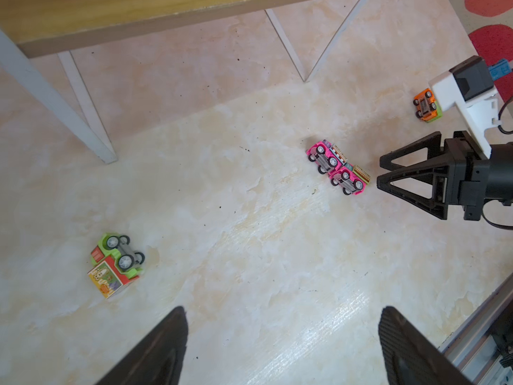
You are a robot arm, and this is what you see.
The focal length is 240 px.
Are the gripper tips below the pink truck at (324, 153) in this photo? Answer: Yes.
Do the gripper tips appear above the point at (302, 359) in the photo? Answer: Yes.
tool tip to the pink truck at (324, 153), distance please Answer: Around 25 cm.
